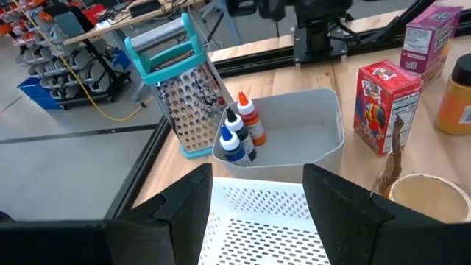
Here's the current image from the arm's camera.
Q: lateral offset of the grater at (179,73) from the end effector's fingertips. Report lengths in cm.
10.6 cm to the left

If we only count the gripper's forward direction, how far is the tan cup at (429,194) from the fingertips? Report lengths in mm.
approx. 89 mm

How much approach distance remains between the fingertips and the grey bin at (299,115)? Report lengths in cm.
approx. 33.4 cm

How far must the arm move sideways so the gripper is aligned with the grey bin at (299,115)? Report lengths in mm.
105 mm to the right

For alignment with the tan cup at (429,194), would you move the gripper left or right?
right

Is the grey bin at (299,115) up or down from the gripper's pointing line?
down

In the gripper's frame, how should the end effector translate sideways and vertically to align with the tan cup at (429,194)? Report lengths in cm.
16.6 cm to the right, 7.0 cm down

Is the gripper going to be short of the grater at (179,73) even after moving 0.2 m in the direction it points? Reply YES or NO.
YES

